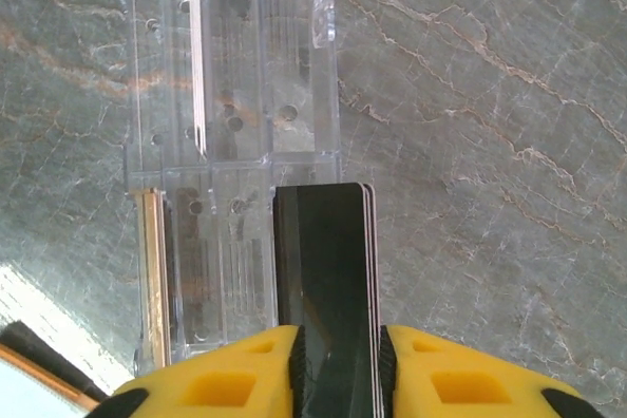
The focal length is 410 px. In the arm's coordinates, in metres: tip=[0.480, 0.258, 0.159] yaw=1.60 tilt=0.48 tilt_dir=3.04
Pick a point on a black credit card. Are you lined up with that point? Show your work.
Black credit card: at (326, 287)
Spot straight below the gripper: (334, 302)
Offset right in the picture ≈ -0.002 m
Offset up in the picture ≈ 0.004 m
Picture right, in the arm's axes = (cos(yaw), sin(yaw)) = (cos(1.60), sin(1.60)) = (-0.029, 1.000)
Picture up, in the arm's axes = (-sin(yaw), cos(yaw)) = (-1.000, -0.029)
Move = offset right × picture right + offset up × picture up = -0.002 × (-0.029, 1.000) + 0.004 × (-1.000, -0.029) = (-0.004, -0.002) m
New position = tip + move = (0.480, 0.258) + (-0.004, -0.002) = (0.476, 0.256) m
Length of the move = √((-0.004)² + (-0.002)²) = 0.004 m
Lined up (within 0.02 m)? 0.004 < 0.02, so yes
